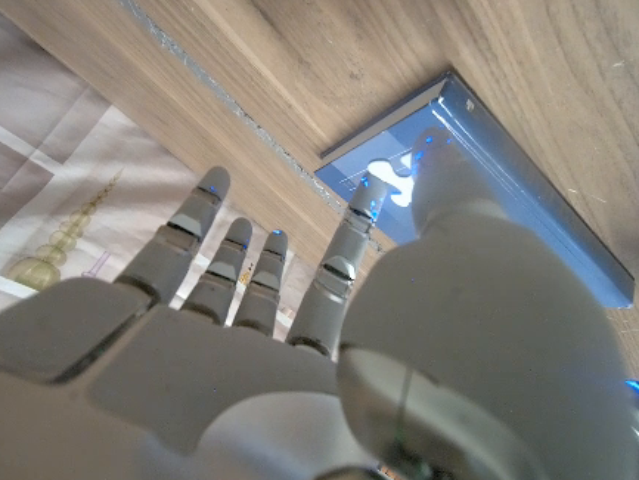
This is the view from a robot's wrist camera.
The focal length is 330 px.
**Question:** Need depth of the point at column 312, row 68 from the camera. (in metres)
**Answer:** About 0.257 metres

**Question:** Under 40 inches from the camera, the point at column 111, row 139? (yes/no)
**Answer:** Yes

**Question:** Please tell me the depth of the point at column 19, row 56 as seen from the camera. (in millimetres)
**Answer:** About 433 millimetres

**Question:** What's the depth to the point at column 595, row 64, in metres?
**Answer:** About 0.176 metres

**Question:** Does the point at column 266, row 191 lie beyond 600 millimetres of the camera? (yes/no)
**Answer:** No

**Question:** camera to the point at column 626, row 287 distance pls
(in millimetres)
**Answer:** About 284 millimetres

